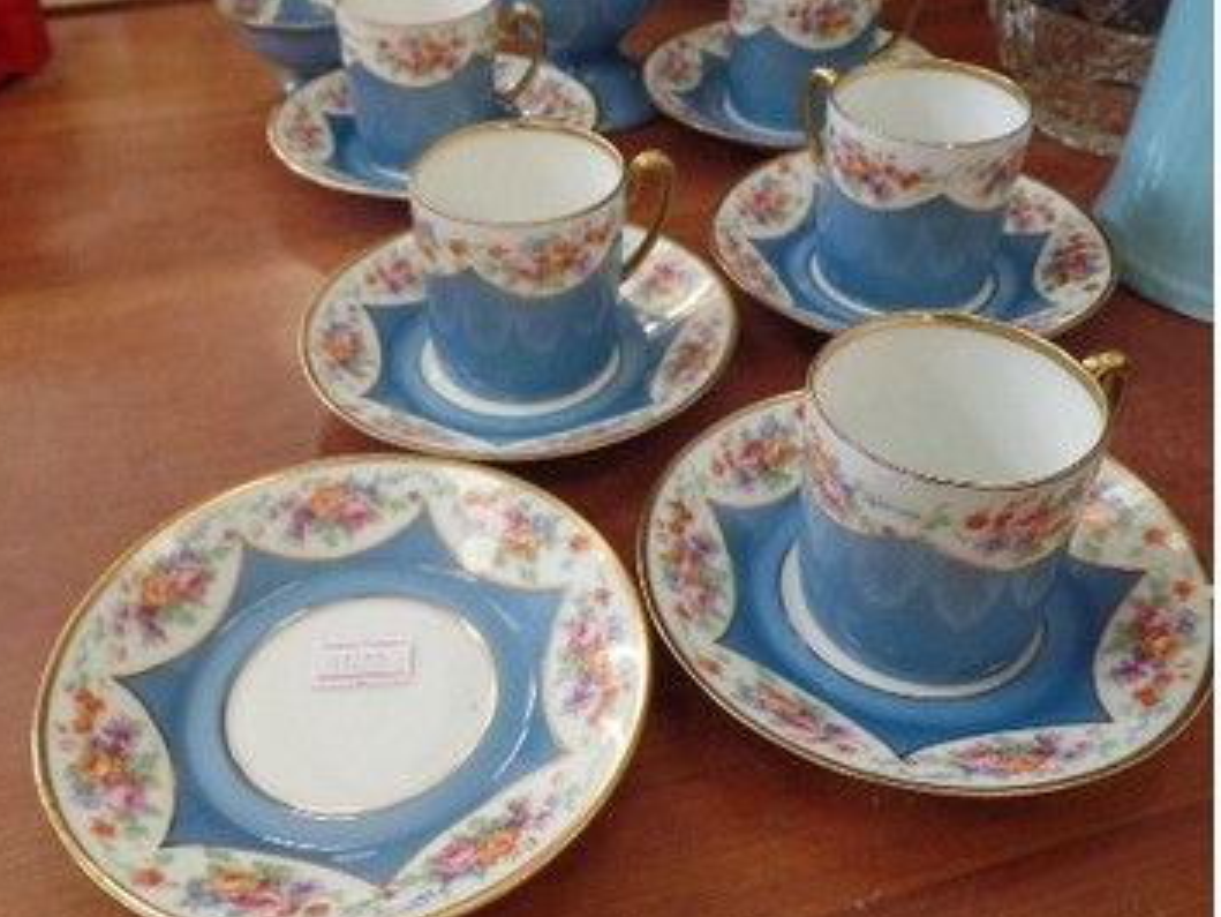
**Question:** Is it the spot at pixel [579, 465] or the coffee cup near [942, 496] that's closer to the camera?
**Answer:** The coffee cup near [942, 496]

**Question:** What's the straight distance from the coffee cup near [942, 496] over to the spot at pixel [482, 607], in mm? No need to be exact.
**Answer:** 88 millimeters

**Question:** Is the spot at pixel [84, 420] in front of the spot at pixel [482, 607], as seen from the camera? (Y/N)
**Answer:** N

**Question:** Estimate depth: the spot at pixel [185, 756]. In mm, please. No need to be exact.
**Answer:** 288 millimeters

